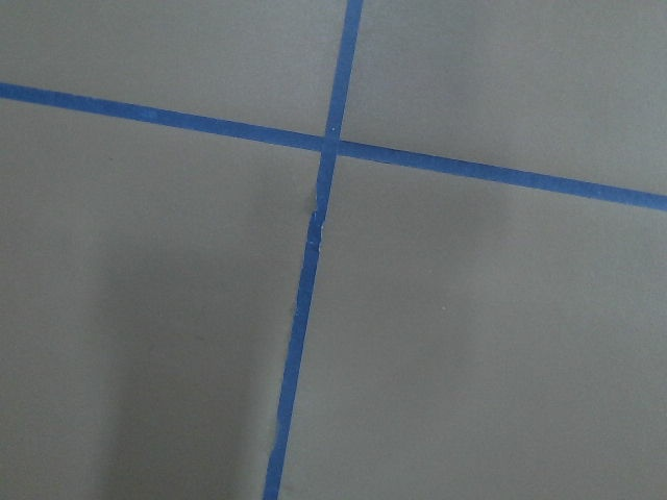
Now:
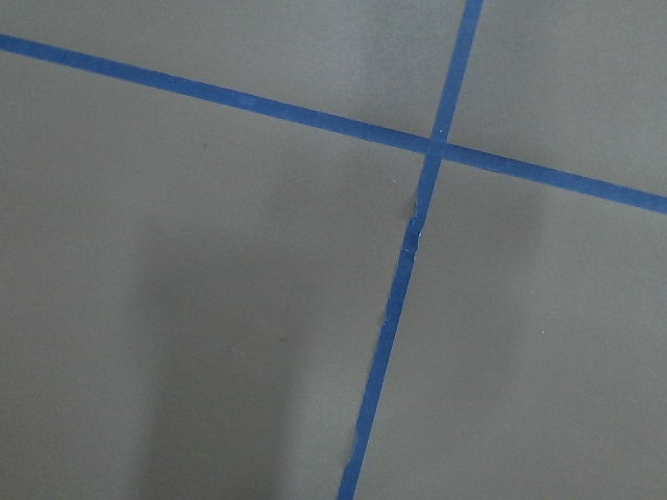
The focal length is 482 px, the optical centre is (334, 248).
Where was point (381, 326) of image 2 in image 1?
[293, 316]
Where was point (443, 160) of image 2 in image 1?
[338, 156]
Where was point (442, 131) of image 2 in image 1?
[334, 129]
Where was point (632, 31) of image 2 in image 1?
[500, 25]
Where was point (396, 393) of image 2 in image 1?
[312, 379]
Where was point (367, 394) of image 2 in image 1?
[285, 382]
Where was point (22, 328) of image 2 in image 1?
out of view
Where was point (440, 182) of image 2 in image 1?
[337, 177]
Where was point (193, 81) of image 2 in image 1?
[94, 99]
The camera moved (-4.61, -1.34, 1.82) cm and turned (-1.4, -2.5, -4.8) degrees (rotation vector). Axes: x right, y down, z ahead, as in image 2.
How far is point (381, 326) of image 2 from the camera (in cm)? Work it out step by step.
Match in image 1: (293, 316)
Lens distortion: small
Corrected for the turn = (293, 316) rotated by (1.4, 2.5, 4.8) degrees = (309, 301)
Parallax in x = 309 - 381 = -72 px
Pixels from centre = 309 - 334 = -25 px
Depth = (focal length · move right - pixels from centre · move ahead) / parallax = (482 · (-4.61) - (-25) · 1.82) / (-72) = (-2222.02 - (-45.5)) / (-72) = -2176.52 / (-72) = 30.2 cm
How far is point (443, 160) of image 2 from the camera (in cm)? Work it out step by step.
Match in image 1: (338, 156)
Lens distortion: small
Corrected for the turn = (338, 156) rotated by (1.4, 2.5, 4.8) degrees = (367, 145)
Parallax in x = 367 - 443 = -76 px
Pixels from centre = 367 - 334 = 33 px
Depth = (focal length · move right - pixels from centre · move ahead) / parallax = (482 · (-4.61) - 33 · 1.82) / (-76) = (-2222.02 - 60.06) / (-76) = -2282.08 / (-76) = 30.0 cm
